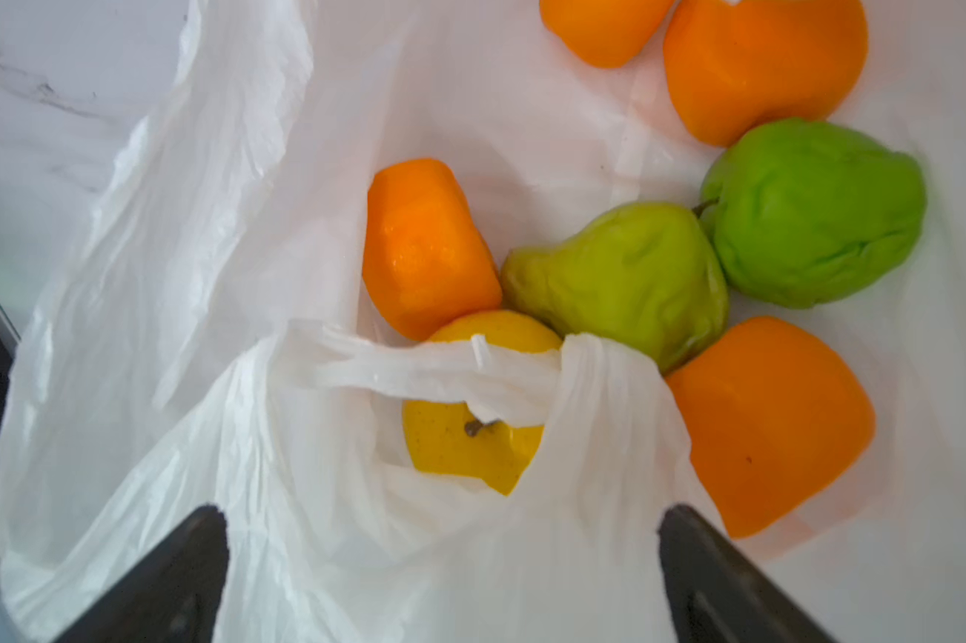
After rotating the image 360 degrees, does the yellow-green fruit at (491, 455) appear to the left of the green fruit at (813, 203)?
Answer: yes
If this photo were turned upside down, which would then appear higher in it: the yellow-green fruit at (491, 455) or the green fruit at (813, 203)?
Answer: the yellow-green fruit
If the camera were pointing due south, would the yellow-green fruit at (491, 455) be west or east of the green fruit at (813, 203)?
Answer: east
